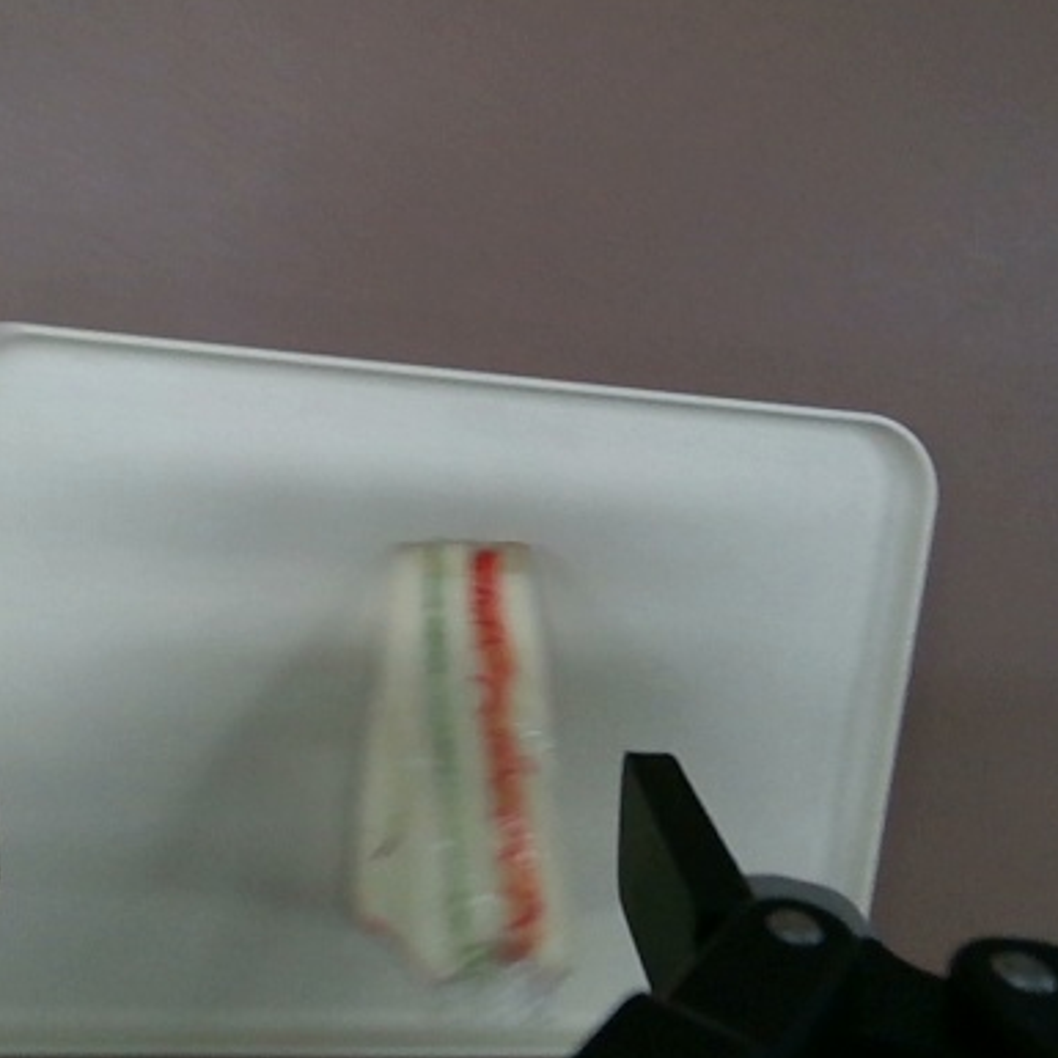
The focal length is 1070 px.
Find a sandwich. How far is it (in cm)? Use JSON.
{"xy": [465, 754], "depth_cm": 35.8}
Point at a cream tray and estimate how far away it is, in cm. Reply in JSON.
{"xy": [114, 550], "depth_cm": 37.5}
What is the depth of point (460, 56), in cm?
37.6
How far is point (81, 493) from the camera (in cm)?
37.1
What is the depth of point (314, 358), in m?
0.375
